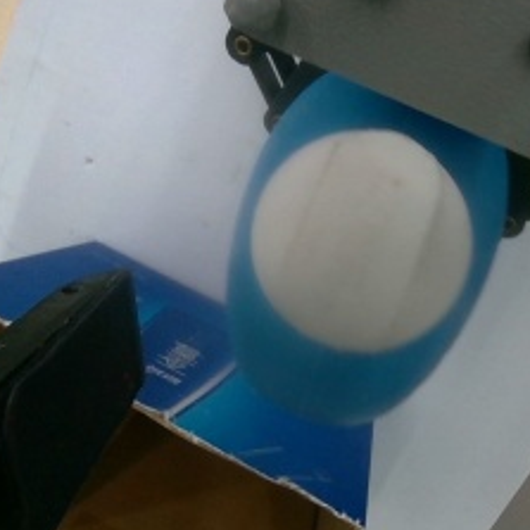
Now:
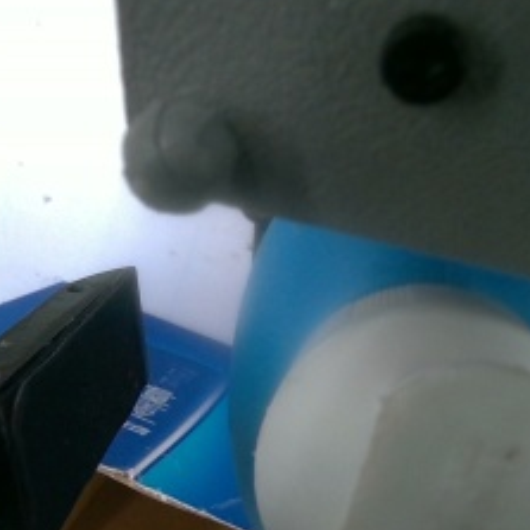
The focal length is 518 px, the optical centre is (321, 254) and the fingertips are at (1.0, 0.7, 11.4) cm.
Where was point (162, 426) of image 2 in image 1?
[192, 379]
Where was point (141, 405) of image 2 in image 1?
[172, 358]
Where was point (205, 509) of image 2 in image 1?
[234, 454]
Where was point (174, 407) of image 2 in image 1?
[202, 365]
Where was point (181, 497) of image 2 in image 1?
[212, 441]
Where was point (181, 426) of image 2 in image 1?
[209, 382]
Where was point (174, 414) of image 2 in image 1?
[203, 371]
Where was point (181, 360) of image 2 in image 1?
[206, 325]
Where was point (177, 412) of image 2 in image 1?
[204, 369]
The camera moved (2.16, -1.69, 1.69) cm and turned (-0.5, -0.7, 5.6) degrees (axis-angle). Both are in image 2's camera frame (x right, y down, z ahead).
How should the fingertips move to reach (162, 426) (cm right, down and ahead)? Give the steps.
In image 1: (192, 379)
Lens distortion: small
Without the rotation = (192, 379) rotated by (0.5, 0.7, -5.6) degrees = (211, 386)
Shift in x = 211 - 162 = 49 px
Pixels from centre = 211 - 321 = -110 px
Depth = (focal length * move right - pixels from centre * move ahead) / shift = (518 * 2.16 - (-110) * 1.69) / 49 = (1118.88 - (-185.9)) / 49 = 1304.78 / 49 = 26.6 cm
Right of the camera = (x - centre x) * depth / focal length = (162 - 321) * 26.6 / 518 = -8.2 cm
Down from the camera = (y - centre y) * depth / focal length = (426 - 254) * 26.6 / 518 = 8.8 cm
From the fingertips = (right, down, depth) - fingertips = (-8.2, 8.8, 26.6) - (1.0, 0.7, 11.4) = (-9.2, 8.1, 15.2) cm
If I closed now, would that point be between the fingertips? no
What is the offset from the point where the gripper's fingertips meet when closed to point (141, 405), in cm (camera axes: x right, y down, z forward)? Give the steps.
In image 1: (172, 358)
Lens distortion: small
Without the rotation = (172, 358) rotated by (0.5, 0.7, -5.6) degrees = (190, 367)
Shift in x = 190 - 141 = 49 px
Pixels from centre = 190 - 321 = -131 px
Depth = (focal length * move right - pixels from centre * move ahead) / shift = (518 * 2.16 - (-131) * 1.69) / 49 = (1118.88 - (-221.39)) / 49 = 1340.27 / 49 = 27.4 cm
Right of the camera = (x - centre x) * depth / focal length = (141 - 321) * 27.4 / 518 = -9.5 cm
Down from the camera = (y - centre y) * depth / focal length = (405 - 254) * 27.4 / 518 = 8.0 cm
From the fingertips = (right, down, depth) - fingertips = (-9.5, 8.0, 27.4) - (1.0, 0.7, 11.4) = (-10.5, 7.3, 16.0) cm
If I closed now, would that point be between the fingertips? no
